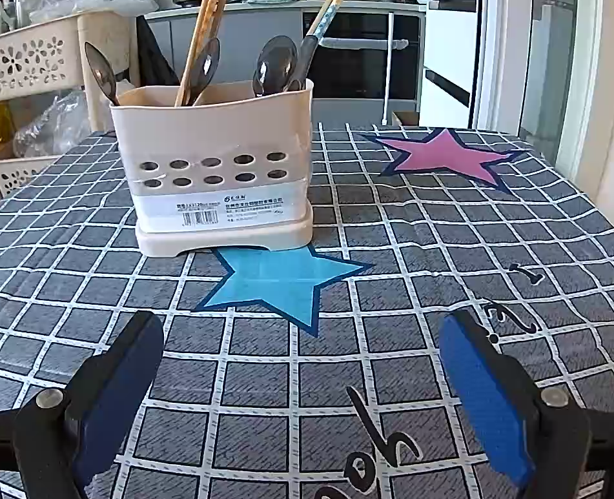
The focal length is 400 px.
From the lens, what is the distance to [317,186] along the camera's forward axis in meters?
0.435

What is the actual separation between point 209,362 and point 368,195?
0.254 metres

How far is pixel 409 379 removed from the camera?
0.722ft

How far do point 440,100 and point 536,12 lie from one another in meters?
0.708

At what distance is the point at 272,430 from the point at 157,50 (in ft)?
3.074

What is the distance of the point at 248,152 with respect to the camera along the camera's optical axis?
285 mm

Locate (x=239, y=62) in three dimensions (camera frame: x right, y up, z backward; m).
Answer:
(-0.343, 0.937, -1.830)

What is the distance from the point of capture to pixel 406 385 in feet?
0.712

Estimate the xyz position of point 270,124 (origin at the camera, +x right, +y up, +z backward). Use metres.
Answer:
(-0.026, 0.089, -0.274)

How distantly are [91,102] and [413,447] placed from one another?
778mm

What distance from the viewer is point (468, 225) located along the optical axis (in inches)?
14.20

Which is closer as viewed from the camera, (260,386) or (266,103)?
(260,386)

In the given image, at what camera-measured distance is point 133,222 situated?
37.2 cm

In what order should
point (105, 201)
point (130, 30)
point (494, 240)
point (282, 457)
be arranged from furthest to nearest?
point (130, 30) > point (105, 201) > point (494, 240) > point (282, 457)

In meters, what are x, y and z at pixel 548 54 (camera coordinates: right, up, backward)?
(0.460, 0.353, -0.580)

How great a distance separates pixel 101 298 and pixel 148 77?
0.759 meters

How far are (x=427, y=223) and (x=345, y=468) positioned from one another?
0.818 feet

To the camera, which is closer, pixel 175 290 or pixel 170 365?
pixel 170 365

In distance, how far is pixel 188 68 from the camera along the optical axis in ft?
0.998

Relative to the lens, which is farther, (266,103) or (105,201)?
(105,201)

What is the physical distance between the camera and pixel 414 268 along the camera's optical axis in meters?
0.308

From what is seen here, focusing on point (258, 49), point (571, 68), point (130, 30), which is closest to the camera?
point (571, 68)

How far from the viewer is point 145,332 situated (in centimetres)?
10.1
